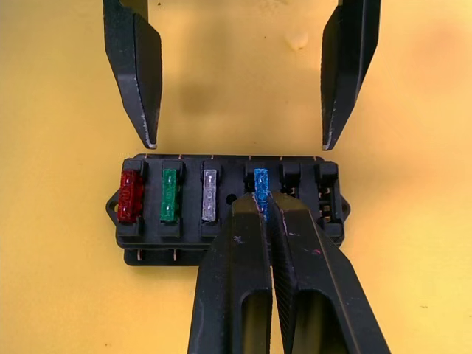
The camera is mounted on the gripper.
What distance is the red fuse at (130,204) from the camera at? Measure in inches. 4.6 inches
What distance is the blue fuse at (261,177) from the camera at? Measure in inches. 4.6 inches
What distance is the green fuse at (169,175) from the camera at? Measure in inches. 4.7 inches
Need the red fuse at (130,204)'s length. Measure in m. 0.021 metres
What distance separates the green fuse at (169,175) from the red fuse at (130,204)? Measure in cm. 1.9 centimetres
